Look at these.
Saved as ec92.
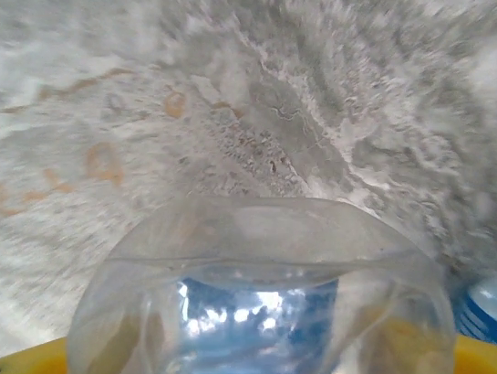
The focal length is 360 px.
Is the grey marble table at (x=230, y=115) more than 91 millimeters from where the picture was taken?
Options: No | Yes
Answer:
Yes
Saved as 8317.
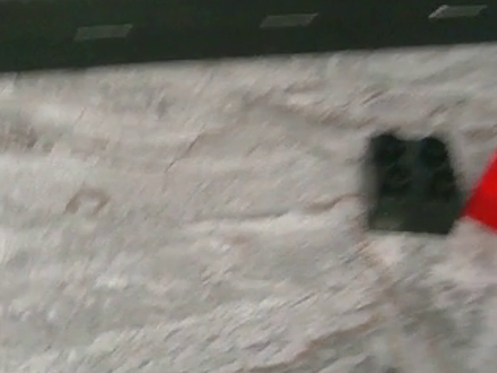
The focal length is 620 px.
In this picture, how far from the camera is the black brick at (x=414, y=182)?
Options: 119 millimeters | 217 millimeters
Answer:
217 millimeters
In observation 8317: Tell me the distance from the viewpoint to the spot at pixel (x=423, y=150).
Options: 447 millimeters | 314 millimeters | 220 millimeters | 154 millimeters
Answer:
220 millimeters
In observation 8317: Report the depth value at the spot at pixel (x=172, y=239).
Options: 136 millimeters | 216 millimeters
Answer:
216 millimeters
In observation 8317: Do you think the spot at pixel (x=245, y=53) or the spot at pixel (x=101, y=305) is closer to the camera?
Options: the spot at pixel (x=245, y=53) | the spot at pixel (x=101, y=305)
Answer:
the spot at pixel (x=101, y=305)
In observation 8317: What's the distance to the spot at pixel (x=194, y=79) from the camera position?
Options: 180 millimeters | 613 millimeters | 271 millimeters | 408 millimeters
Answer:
271 millimeters
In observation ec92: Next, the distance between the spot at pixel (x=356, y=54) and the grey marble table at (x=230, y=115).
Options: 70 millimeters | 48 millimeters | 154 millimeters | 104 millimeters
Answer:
48 millimeters
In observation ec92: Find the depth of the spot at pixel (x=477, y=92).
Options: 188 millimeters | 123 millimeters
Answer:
123 millimeters
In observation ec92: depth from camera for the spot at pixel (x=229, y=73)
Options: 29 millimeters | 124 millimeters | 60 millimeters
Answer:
124 millimeters
